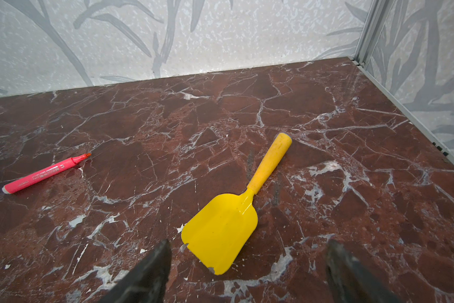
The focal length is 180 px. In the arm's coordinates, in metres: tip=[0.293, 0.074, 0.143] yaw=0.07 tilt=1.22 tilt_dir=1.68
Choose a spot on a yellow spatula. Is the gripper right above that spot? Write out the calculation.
Yellow spatula: pixel (216, 233)
Going straight down, the gripper lands at: (257, 287)
Offset right in the image: about -0.047 m
Offset up in the image: about 0.047 m
Image right, in the arm's axes = (cos(yaw), sin(yaw)) = (cos(0.07), sin(0.07)) = (0.998, 0.070)
Image up, in the arm's axes = (-sin(yaw), cos(yaw)) = (-0.070, 0.998)
Move = offset right * image right + offset up * image up = -0.047 * (0.998, 0.070) + 0.047 * (-0.070, 0.998) = (-0.050, 0.044) m
Goal = tip + move = (0.293, 0.074) + (-0.050, 0.044) = (0.243, 0.118) m
Distance to move = sqrt((-0.050)^2 + 0.044^2) = 0.067 m
Lined up (within 0.02 m)? 0.067 >= 0.02, so no
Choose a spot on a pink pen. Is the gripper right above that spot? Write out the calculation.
Pink pen: pixel (36, 176)
Going straight down, the gripper lands at: (257, 287)
Offset right in the image: about -0.360 m
Offset up in the image: about 0.144 m
Image right, in the arm's axes = (cos(yaw), sin(yaw)) = (cos(0.07), sin(0.07)) = (0.998, 0.070)
Image up, in the arm's axes = (-sin(yaw), cos(yaw)) = (-0.070, 0.998)
Move = offset right * image right + offset up * image up = -0.360 * (0.998, 0.070) + 0.144 * (-0.070, 0.998) = (-0.369, 0.119) m
Goal = tip + move = (0.293, 0.074) + (-0.369, 0.119) = (-0.076, 0.193) m
Distance to move = sqrt((-0.369)^2 + 0.119^2) = 0.388 m
Lined up (within 0.02 m)? 0.388 >= 0.02, so no
